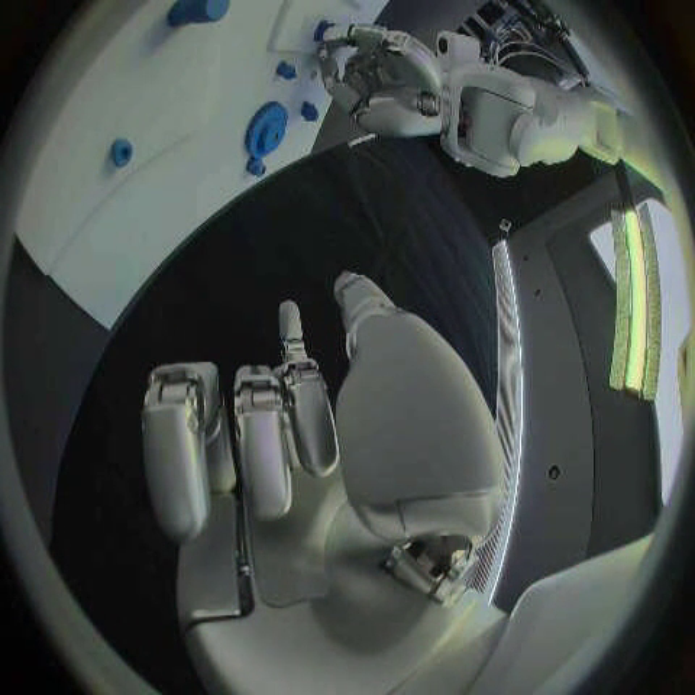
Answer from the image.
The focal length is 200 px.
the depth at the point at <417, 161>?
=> Maybe 55.7 inches.
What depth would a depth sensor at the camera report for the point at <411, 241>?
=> 40.8 inches or so.
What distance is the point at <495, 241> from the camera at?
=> Roughly 83.7 inches.
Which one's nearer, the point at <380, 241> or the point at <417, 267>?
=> The point at <380, 241> is in front.
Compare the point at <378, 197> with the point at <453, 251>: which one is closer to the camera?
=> It looks like the point at <378, 197> is nearer.
